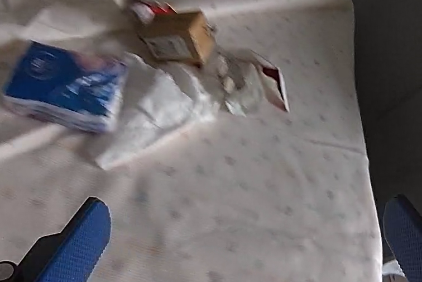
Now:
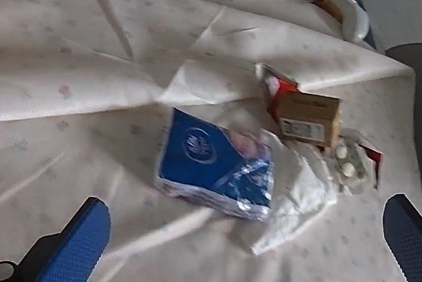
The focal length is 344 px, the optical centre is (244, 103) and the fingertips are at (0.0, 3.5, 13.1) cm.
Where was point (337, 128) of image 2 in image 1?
[202, 40]
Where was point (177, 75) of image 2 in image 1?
[40, 15]
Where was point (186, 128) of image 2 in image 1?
[35, 54]
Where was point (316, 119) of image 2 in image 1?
[174, 32]
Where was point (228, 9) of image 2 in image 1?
out of view
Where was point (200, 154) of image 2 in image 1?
[43, 72]
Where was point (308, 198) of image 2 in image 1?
[165, 111]
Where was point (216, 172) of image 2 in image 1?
[51, 85]
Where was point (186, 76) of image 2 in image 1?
[51, 15]
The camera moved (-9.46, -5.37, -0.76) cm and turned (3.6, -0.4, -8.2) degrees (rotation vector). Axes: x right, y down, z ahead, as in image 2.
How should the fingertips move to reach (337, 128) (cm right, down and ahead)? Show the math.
Same point in image 1: (202, 40)
Lens distortion: small
Corrected for the turn = (202, 40) rotated by (-3.6, 0.4, 8.2) degrees = (213, 57)
Shift in x = 213 - 337 = -124 px
Pixels from centre = 213 - 244 = -31 px
Depth = (focal length · move right - pixels from centre · move ahead) / shift = (344 · (-9.46) - (-31) · (-0.76)) / (-124) = (-3254.24 - 23.56) / (-124) = -3277.8 / (-124) = 26.4 cm
Right of the camera ≈ 7.3 cm
Down from the camera ≈ 2.0 cm
From the fingertips = (right, down, depth) - fingertips = (7.3, 2.0, 26.4) - (0.0, 3.5, 13.1) = (7.3, -1.5, 13.3) cm
If I closed now, would that point be between the fingertips? no
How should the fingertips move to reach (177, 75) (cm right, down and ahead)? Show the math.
Same point in image 1: (40, 15)
Lens distortion: too large to triangulate
Depth ≈ 23.1 cm
Right of the camera = (x - centre x) · depth / focal length = (177 - 244) · 23.1 / 344 = -4.5 cm
Down from the camera = (y - centre y) · depth / focal length = (75 - 103) · 23.1 / 344 = -1.9 cm
From the fingertips = (right, down, depth) - fingertips = (-4.5, -1.9, 23.1) - (0.0, 3.5, 13.1) = (-4.5, -5.4, 10.0) cm
If I closed now, would that point be between the fingertips? no
